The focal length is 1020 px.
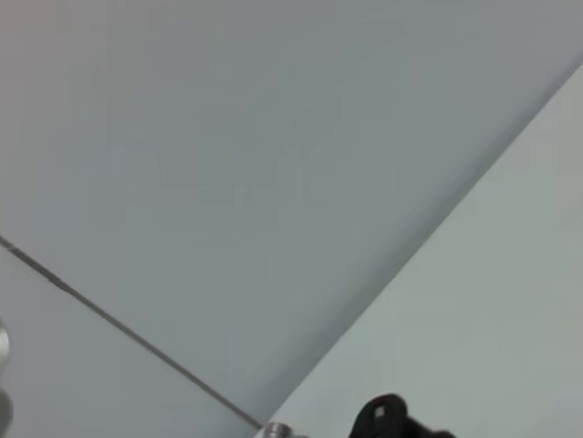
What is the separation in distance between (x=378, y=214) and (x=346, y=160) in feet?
0.16

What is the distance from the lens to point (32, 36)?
2.071 ft

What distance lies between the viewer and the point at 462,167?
0.76 metres

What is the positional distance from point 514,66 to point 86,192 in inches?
12.69

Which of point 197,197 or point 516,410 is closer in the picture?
point 516,410

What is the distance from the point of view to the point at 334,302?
75.3cm

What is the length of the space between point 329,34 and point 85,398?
0.30m

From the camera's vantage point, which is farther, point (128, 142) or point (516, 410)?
point (128, 142)

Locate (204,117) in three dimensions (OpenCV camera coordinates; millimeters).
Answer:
(-57, -67, 681)

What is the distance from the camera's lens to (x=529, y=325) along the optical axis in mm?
594

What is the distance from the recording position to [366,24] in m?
0.70

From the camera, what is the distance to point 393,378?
659mm

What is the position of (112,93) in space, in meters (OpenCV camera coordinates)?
(-0.113, -0.079, 0.657)

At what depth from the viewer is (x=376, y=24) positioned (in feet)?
2.31

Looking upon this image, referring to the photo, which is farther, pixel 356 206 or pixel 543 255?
pixel 356 206

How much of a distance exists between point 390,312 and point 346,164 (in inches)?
4.34

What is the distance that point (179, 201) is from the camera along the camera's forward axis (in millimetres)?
691

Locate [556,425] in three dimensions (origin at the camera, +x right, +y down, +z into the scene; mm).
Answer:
(139, 108, 524)

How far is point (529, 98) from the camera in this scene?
30.05 inches

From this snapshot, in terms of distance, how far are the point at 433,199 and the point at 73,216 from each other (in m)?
0.26

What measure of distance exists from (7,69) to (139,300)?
6.83 inches
